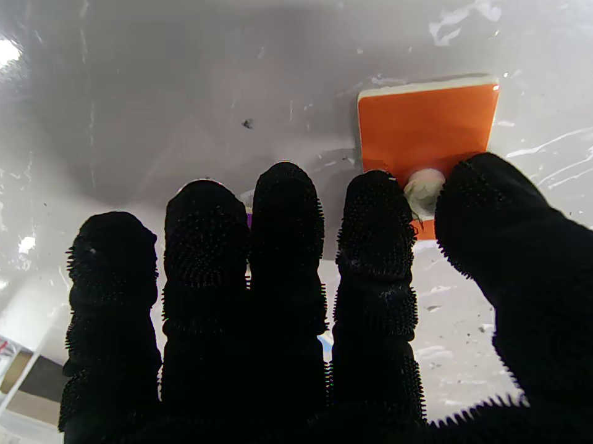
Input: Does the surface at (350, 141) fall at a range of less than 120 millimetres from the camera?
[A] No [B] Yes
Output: [B]
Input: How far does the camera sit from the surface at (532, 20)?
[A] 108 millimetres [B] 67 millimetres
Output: [B]
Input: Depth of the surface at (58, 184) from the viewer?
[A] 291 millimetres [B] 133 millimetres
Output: [B]
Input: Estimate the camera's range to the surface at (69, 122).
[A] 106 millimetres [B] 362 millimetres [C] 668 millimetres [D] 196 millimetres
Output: [A]
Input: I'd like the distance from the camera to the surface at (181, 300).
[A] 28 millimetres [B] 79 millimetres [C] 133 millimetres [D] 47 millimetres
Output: [B]
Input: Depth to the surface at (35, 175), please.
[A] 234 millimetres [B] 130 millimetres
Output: [B]
